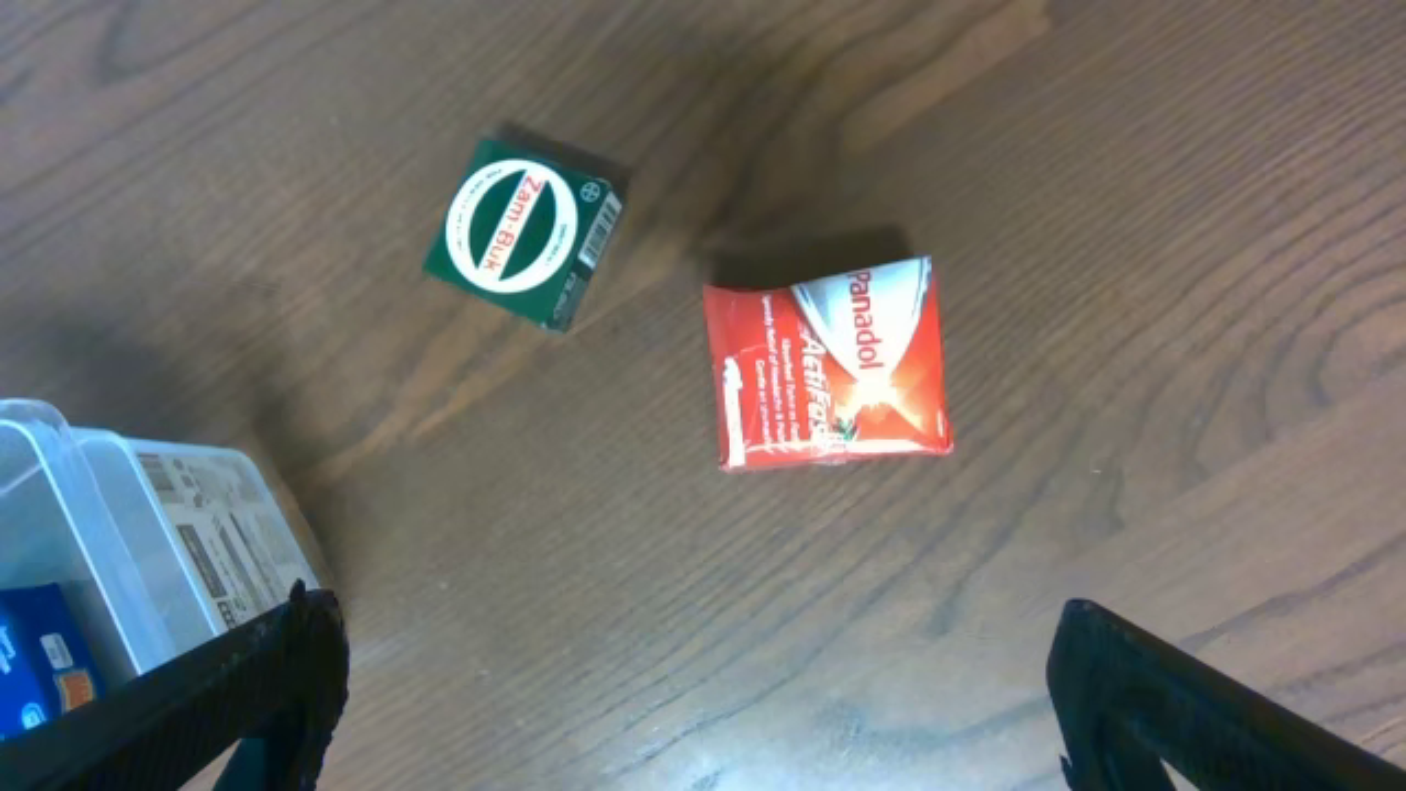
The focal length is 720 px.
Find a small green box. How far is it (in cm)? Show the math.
Pixel: (534, 212)
Edges: (453, 197), (597, 263)
Size in pixels = √((597 - 453)² + (263 - 197)²) = 158 px
Real size ≈ 6.4 cm
Distance = focal length × real size / size in pixels = 720 × 6.4 / 158 = 29.2 cm
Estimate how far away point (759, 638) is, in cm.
27.9
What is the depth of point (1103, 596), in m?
0.262
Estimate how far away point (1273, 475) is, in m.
0.258
